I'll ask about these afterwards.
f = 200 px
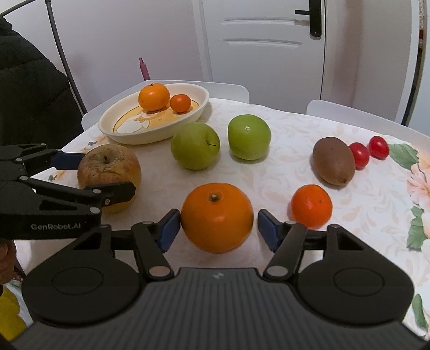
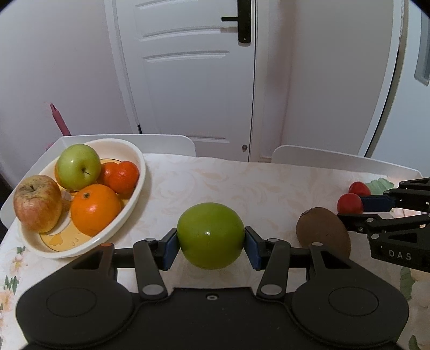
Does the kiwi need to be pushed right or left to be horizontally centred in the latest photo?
Left
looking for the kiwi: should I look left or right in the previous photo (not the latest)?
Right
